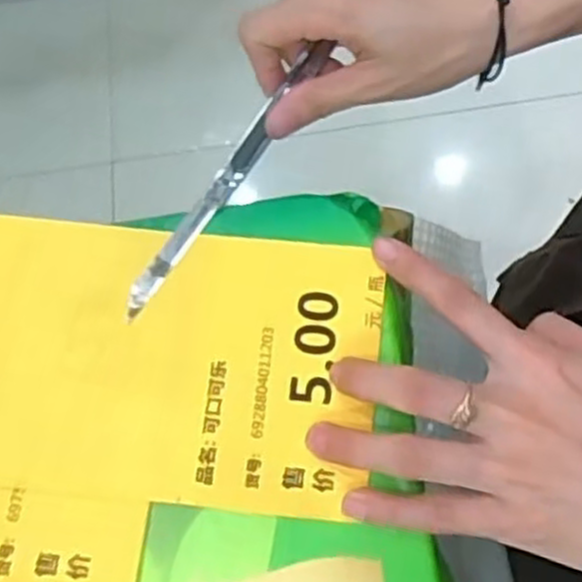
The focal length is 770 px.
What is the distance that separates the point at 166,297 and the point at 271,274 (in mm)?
45

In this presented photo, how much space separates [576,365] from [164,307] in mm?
168

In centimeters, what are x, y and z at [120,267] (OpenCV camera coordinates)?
(-7.2, -1.2, 34.0)

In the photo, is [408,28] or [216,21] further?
[216,21]

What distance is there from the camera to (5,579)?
32.0cm

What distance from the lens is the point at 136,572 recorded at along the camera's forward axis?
1.047 feet

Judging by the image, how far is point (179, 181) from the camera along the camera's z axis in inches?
56.93

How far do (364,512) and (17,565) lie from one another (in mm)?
130

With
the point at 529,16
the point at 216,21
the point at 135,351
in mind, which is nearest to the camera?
the point at 529,16

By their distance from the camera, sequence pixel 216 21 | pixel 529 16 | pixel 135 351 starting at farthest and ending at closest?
pixel 216 21
pixel 135 351
pixel 529 16

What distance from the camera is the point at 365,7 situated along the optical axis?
296mm

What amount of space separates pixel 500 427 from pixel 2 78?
155.3cm

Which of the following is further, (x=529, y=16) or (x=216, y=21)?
(x=216, y=21)

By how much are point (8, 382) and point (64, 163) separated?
53.14 inches

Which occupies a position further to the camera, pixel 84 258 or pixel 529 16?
pixel 84 258

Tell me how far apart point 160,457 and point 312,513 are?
63mm

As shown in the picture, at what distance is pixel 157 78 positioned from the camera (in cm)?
158.2

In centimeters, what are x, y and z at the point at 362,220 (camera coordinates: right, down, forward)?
(3.2, -3.2, 33.5)

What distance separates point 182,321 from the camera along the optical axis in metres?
0.332

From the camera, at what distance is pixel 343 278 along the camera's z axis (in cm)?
32.6

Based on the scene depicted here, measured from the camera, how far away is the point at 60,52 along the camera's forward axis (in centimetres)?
159.2

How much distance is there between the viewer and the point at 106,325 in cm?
33.6

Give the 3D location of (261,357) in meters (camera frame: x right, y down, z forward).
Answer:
(-0.011, 0.025, 0.325)
